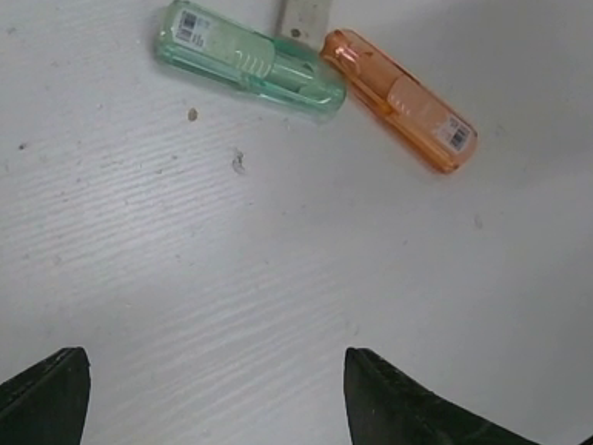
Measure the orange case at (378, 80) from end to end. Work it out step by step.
True span ~ 8.4 cm
Edges: (329, 35), (466, 159)
Span in pixels = sqrt((466 - 329)**2 + (159 - 35)**2) = 185 px
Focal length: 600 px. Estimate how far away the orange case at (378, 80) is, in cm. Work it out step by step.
Distance = focal length * true span / span in pixels = 600 * 8.4 / 185 = 27.2 cm
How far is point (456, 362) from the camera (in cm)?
27.0
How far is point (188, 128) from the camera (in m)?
0.25
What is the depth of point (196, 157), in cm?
25.1
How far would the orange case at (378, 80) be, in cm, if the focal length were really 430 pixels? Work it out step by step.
Distance = focal length * true span / span in pixels = 430 * 8.4 / 185 = 19.5 cm
